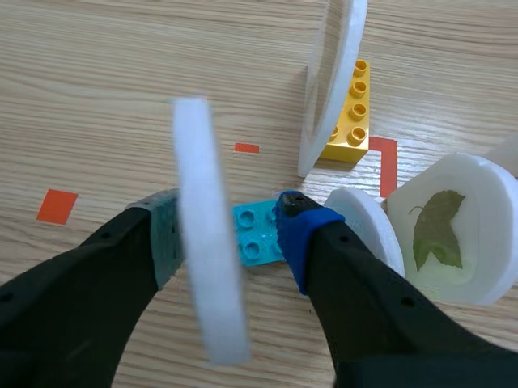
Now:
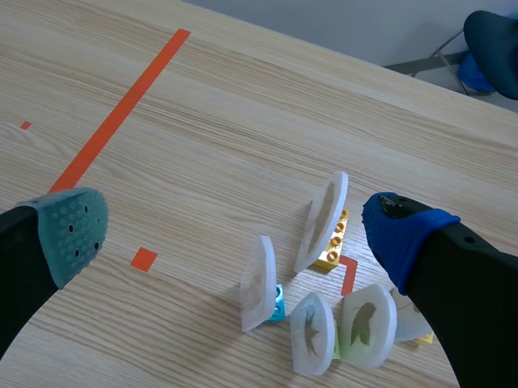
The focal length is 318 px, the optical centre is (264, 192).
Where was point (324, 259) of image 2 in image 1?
[344, 143]
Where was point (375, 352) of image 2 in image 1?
[487, 275]
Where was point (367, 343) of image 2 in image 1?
[454, 263]
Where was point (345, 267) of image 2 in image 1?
[379, 153]
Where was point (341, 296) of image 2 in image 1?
[382, 198]
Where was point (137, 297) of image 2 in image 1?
hidden
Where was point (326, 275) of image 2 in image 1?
[351, 171]
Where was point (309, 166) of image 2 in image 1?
[293, 18]
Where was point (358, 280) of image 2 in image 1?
[403, 169]
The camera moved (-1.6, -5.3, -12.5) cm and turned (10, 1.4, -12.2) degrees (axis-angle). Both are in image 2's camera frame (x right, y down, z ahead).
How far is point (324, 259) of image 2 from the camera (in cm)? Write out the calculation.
Match in image 1: (344, 143)
Lens distortion: small
Corrected for the turn = (344, 143) rotated by (-10, -1.4, 12.2) degrees = (338, 216)
Disparity in y = 216 - 259 = -43 px
Pixels from centre = 216 - 192 = 24 px
Depth = (focal length * move down - pixels from centre * move ahead) / disparity = (318 * (-5.3) - 24 * (-12.5)) / (-43) = (-1685.4 - (-300)) / (-43) = -1385.4 / (-43) = 32.2 cm
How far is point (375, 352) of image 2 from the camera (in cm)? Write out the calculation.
Match in image 1: (487, 275)
Lens distortion: small
Corrected for the turn = (487, 275) rotated by (-10, -1.4, 12.2) degrees = (462, 384)
Disparity in x = 462 - 375 = 87 px
Pixels from centre = 462 - 264 = 198 px
Depth = (focal length * move right - pixels from centre * move ahead) / disparity = (318 * (-1.6) - 198 * (-12.5)) / 87 = (-508.8 - (-2475)) / 87 = 1966.2 / 87 = 22.6 cm
